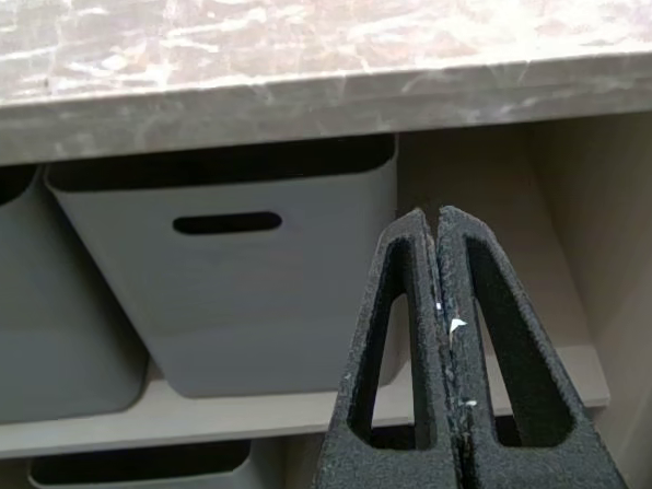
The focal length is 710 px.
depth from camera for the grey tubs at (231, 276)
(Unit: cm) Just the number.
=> 56.3
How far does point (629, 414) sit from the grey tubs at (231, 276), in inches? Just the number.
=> 14.7
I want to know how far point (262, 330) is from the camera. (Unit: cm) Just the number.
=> 62.6
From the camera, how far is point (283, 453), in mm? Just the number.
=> 1051
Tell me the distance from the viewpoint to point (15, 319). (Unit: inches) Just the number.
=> 23.2
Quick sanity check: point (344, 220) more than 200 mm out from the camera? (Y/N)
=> Y
